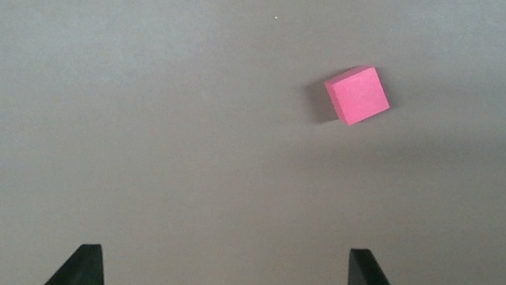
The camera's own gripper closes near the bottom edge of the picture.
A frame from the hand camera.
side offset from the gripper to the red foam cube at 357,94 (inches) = 5.7 to the right
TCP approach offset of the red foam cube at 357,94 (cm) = 38.5
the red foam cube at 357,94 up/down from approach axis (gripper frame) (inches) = 2.1 up
